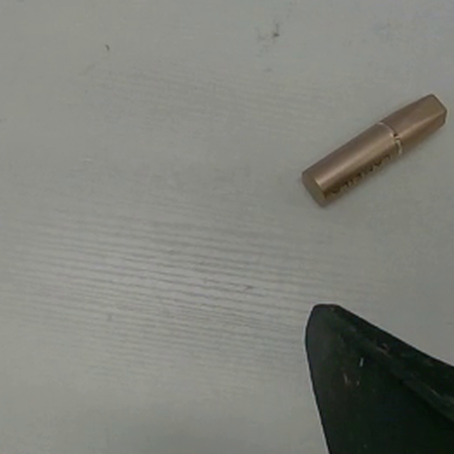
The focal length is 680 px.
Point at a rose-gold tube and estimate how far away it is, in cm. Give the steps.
Location: (377, 151)
Endpoints: (309, 191), (442, 104)
Apparent size = sqrt((442 - 309)^2 + (191 - 104)^2) = 159 px
Real size: about 8.3 cm
Distance from the camera = focal length * real size / apparent size = 680 * 8.3 / 159 = 35.5 cm
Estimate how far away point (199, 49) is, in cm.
38.2
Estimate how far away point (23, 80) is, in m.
0.39
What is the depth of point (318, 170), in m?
0.35
